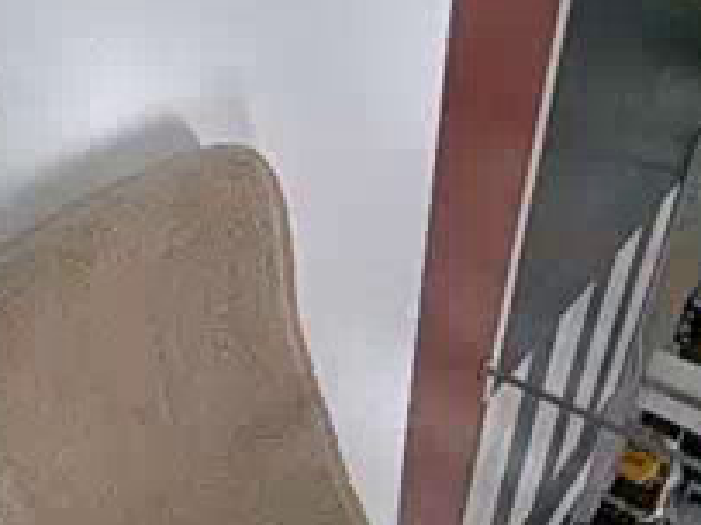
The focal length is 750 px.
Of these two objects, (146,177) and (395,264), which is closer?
(146,177)

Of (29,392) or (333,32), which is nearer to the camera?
(29,392)

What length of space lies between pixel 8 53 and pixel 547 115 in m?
3.188

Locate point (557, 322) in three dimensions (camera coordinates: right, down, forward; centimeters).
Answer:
(120.6, 36.0, 456.3)

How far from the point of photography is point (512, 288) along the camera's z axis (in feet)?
11.988

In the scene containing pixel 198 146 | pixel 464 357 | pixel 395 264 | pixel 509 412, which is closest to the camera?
pixel 198 146

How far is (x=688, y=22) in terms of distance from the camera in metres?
4.739

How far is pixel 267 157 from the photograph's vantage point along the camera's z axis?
0.406 meters

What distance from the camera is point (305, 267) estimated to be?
474mm

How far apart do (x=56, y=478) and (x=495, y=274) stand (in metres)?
3.211

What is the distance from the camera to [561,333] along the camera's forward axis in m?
4.680

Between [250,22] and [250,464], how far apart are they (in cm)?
23.9

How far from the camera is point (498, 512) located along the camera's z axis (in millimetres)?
5055

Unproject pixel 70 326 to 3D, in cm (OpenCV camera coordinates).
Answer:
(-12.0, 2.7, 30.8)

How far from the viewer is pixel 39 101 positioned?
0.278 m

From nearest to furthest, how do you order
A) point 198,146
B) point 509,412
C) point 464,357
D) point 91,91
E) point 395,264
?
point 91,91 < point 198,146 < point 395,264 < point 464,357 < point 509,412

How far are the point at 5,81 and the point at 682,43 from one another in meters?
5.115

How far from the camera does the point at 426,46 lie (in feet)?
1.620

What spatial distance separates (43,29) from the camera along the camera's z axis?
270mm

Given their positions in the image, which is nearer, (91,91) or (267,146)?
(91,91)

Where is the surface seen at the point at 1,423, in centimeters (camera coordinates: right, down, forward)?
(-14.4, 6.6, 29.3)

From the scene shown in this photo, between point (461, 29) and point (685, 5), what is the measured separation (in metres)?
2.770

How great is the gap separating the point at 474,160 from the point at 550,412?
9.476ft
